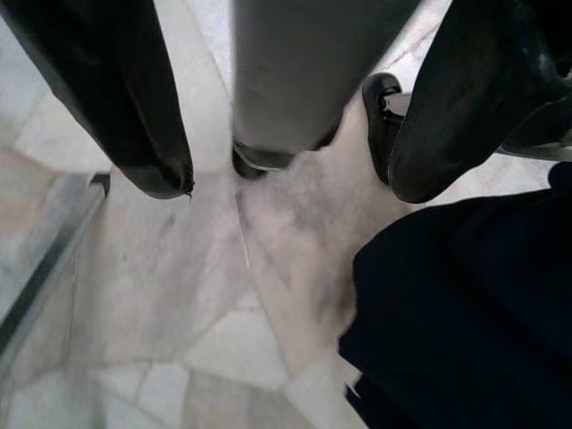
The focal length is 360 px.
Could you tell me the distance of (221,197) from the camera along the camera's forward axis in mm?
600

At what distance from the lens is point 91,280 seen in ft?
1.904

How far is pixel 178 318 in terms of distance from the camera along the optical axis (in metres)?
0.599

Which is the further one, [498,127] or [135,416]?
[135,416]

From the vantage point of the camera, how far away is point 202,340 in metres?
0.605

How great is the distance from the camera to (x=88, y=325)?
0.585 meters

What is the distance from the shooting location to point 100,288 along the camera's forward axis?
58.3cm

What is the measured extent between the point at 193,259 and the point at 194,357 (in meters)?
0.168

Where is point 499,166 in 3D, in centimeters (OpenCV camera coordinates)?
(39.1, -10.1, 65.2)

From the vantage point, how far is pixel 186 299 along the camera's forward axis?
59.9cm

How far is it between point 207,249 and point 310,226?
0.179 metres

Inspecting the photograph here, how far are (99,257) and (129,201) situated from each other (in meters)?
0.104

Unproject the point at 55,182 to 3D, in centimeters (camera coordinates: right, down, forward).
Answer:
(-36.6, -6.2, 56.3)

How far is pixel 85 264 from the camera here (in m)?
0.577

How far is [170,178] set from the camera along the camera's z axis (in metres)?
0.085

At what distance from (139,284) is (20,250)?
192mm

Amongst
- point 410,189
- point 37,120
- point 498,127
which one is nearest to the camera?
point 498,127

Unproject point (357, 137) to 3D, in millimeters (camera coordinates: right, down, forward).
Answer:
(123, -147, 623)

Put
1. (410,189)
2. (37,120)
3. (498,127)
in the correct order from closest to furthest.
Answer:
(498,127)
(410,189)
(37,120)

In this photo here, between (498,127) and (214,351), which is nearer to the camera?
(498,127)

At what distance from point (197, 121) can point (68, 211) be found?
25.2cm

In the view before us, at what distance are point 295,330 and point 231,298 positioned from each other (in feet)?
0.403
